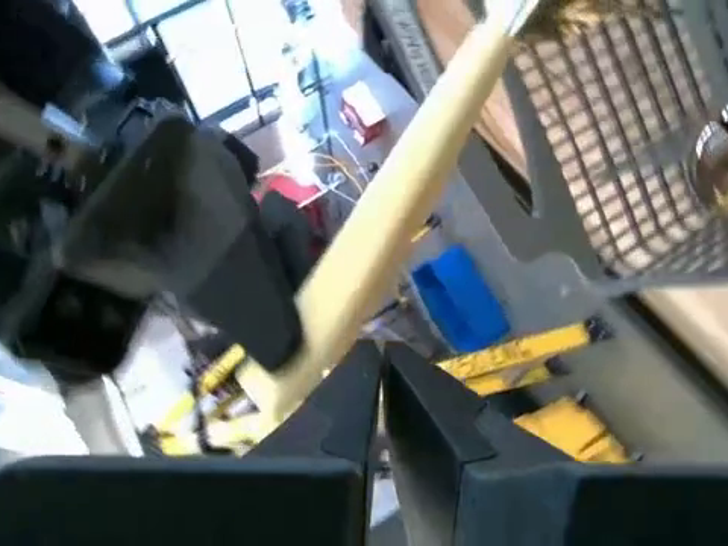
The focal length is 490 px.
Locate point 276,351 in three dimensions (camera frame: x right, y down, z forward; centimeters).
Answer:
(-2.3, 2.0, 12.6)

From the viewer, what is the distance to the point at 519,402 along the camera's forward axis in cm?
258.3

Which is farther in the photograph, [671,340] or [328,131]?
[328,131]

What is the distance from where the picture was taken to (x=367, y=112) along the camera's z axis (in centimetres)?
258.2

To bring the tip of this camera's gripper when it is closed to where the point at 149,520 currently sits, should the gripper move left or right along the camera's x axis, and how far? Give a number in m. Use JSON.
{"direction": "left", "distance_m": 0.019}

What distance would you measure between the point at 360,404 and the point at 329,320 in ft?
0.183

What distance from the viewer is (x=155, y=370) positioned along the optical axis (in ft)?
10.131

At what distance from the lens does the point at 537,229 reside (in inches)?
11.69

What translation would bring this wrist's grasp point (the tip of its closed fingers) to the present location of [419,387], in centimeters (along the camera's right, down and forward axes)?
(0.5, -0.2, -3.1)

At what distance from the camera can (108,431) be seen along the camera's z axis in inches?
119.58

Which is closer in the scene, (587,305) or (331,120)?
(587,305)

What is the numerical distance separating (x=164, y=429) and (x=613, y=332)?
1.732 m

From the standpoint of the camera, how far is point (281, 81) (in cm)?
348.1

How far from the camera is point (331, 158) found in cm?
356.0

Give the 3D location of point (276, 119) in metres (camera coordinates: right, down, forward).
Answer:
(-0.679, -1.187, 3.760)

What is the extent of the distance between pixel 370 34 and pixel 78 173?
62.6cm

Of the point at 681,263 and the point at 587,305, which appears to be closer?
the point at 681,263

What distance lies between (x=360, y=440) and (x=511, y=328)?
8.539ft

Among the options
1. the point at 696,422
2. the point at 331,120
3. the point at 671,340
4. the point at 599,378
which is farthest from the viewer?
the point at 331,120

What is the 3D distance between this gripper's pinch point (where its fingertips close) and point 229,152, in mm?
83

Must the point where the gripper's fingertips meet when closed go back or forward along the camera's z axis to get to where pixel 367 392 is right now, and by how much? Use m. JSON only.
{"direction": "back", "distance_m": 0.033}

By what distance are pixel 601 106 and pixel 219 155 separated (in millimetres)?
241

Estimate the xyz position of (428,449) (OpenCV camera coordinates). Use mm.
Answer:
(9, 25, 70)

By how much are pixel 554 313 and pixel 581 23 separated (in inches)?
78.62

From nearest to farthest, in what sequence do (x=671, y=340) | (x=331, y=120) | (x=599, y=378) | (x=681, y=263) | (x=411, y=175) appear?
(x=411, y=175) < (x=681, y=263) < (x=671, y=340) < (x=599, y=378) < (x=331, y=120)

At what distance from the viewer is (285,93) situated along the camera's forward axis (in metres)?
3.524

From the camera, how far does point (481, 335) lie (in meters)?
2.518
